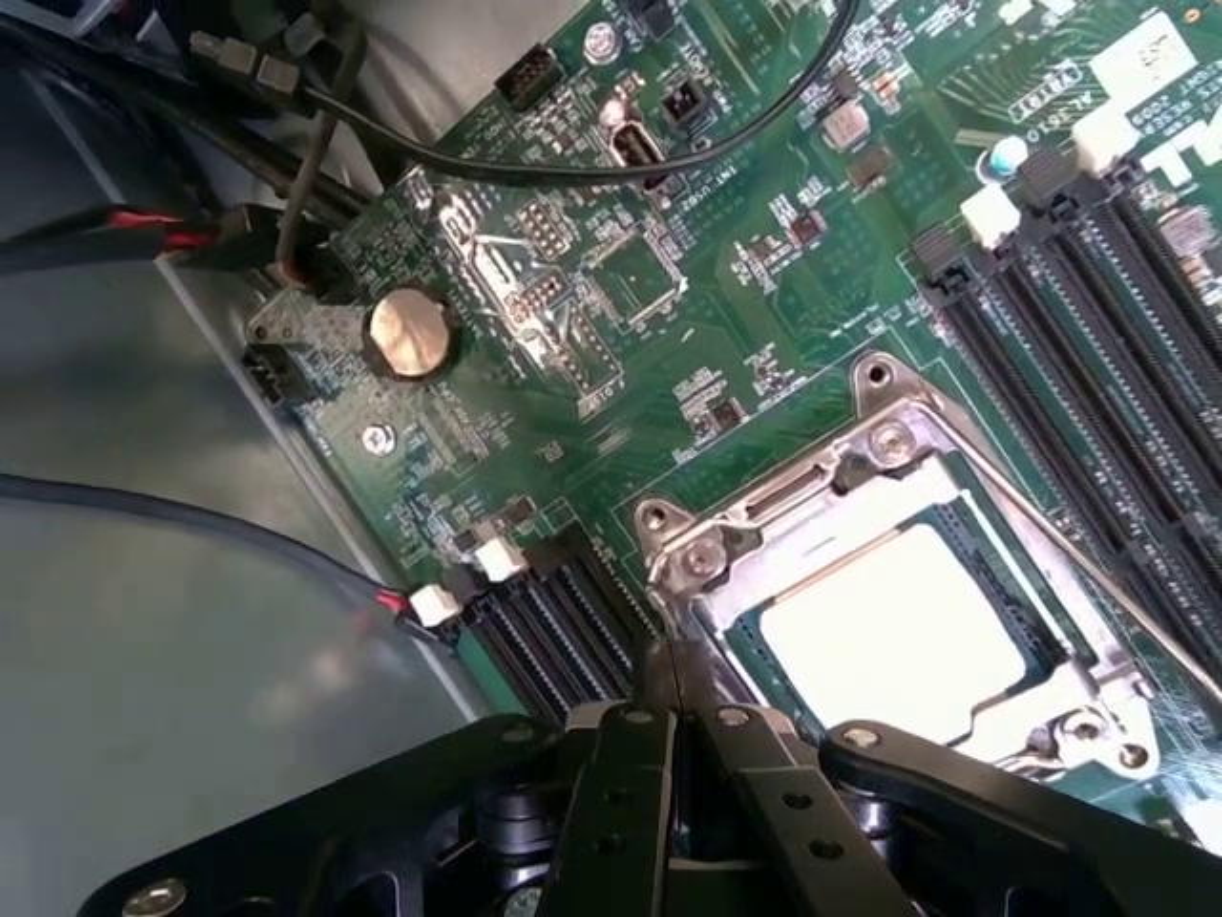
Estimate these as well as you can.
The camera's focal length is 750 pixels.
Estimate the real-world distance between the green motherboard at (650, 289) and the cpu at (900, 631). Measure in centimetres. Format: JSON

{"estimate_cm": 8.9}

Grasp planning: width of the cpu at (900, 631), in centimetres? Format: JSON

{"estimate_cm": 4.2}

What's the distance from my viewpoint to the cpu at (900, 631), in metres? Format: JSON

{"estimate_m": 0.154}

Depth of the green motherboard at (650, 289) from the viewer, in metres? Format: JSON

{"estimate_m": 0.162}

